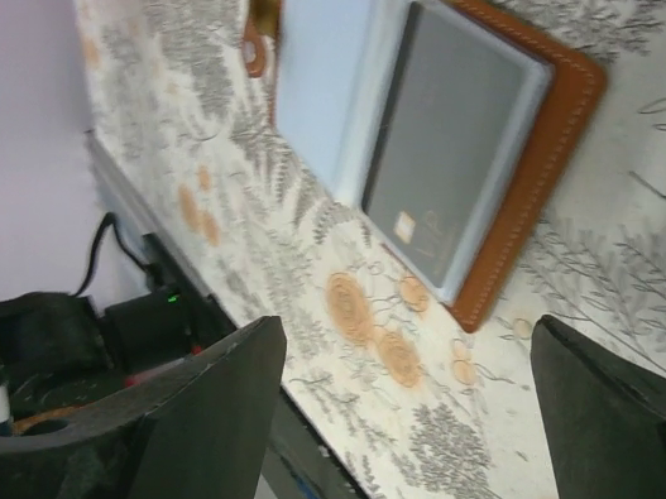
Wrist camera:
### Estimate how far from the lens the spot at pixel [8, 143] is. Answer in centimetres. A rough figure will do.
roughly 64 cm

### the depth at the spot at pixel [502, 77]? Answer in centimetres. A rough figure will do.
roughly 15 cm

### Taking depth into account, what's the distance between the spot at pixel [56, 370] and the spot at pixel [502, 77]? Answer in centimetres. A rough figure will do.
roughly 38 cm

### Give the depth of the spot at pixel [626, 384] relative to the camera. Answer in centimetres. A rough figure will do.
roughly 9 cm

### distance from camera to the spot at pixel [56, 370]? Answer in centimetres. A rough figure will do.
roughly 41 cm

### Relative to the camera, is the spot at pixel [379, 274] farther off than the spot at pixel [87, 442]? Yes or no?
yes

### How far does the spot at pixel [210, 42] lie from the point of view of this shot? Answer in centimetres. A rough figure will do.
roughly 33 cm

